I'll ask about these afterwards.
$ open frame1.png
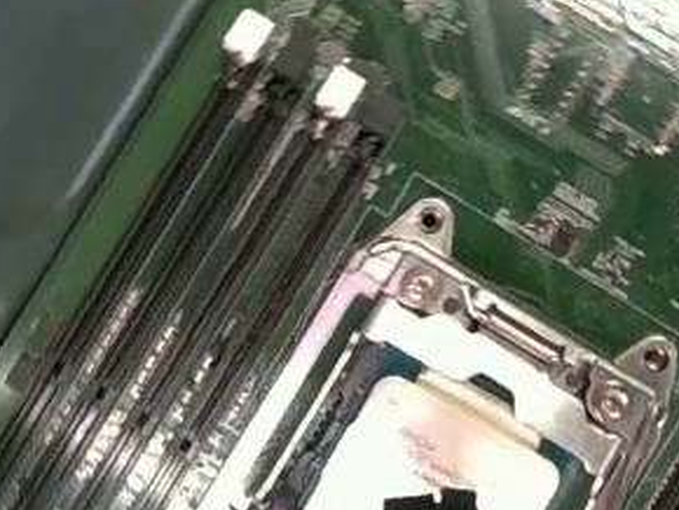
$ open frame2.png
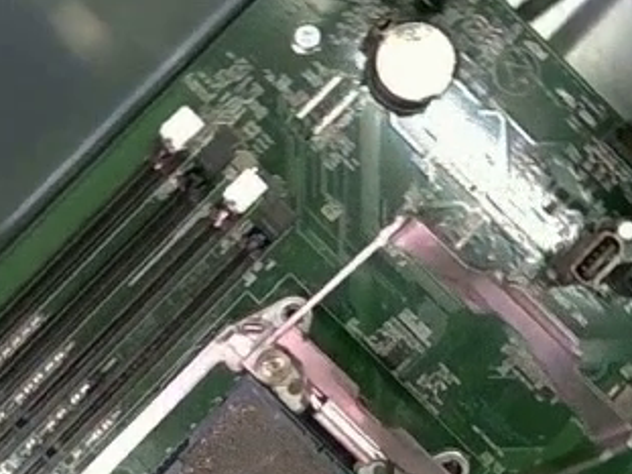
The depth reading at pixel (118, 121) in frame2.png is 20 cm.
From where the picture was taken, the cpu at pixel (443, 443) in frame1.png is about 19 cm away.
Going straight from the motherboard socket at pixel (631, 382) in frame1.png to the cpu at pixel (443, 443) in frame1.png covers 4 cm.
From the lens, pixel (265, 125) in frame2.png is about 21 cm away.
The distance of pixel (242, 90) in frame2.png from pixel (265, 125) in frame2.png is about 1 cm.
